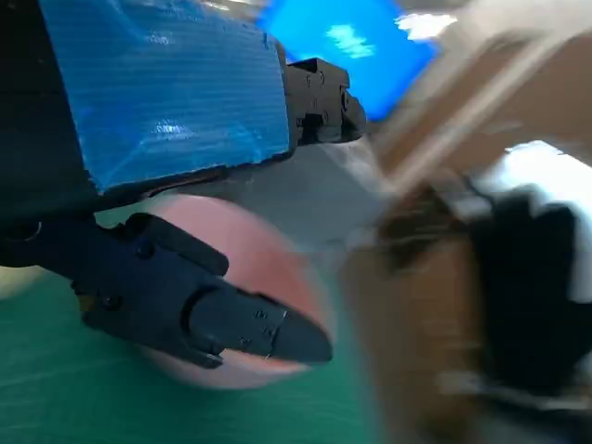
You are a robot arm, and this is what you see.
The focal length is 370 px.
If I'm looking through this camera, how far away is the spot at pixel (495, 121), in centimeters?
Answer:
290.3 cm
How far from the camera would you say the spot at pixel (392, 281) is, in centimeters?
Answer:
262.7 cm
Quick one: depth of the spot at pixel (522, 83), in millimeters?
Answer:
2870 mm
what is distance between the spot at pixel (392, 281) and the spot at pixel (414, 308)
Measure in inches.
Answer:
13.2 in
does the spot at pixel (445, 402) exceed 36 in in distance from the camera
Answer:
Yes
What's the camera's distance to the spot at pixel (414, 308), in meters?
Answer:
2.321 m
